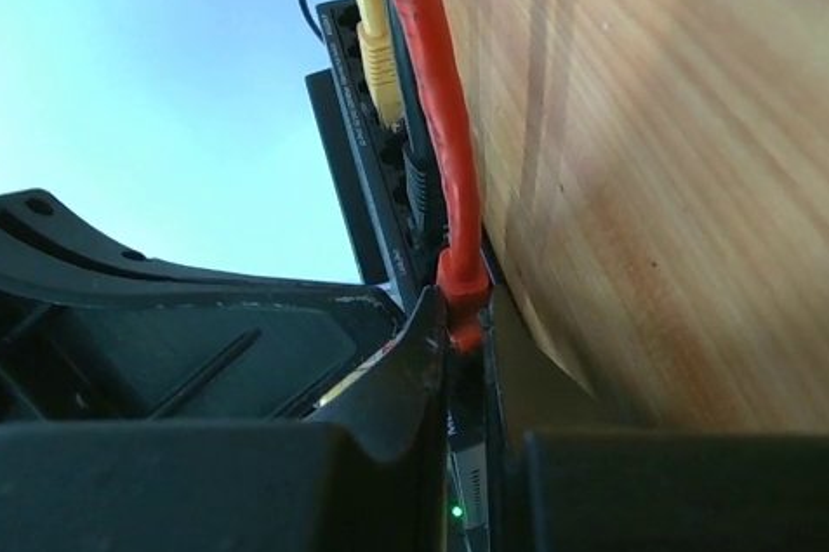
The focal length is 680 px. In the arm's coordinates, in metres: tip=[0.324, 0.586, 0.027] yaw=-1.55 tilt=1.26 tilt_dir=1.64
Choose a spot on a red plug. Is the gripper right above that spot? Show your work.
Red plug: at (463, 285)
Going straight down, the gripper lands at: (524, 274)
Offset right in the picture ≈ 0.006 m (measured in the arm's xy plane; from this camera angle, the point appears left of the landing spot)
Offset up in the picture ≈ 0.013 m
Picture right, in the arm's axes = (cos(yaw), sin(yaw)) = (cos(-1.55), sin(-1.55)) = (0.021, -1.000)
Picture up, in the arm's axes = (-sin(yaw), cos(yaw)) = (1.000, 0.021)
Move = offset right × picture right + offset up × picture up = 0.006 × (0.021, -1.000) + 0.013 × (1.000, 0.021) = (0.013, -0.006) m
Target = tip + move = (0.324, 0.586) + (0.013, -0.006) = (0.337, 0.580) m
Length of the move = √(0.013² + (-0.006)²) = 0.014 m
Lined up (within 0.02 m)? 0.014 < 0.02, so yes
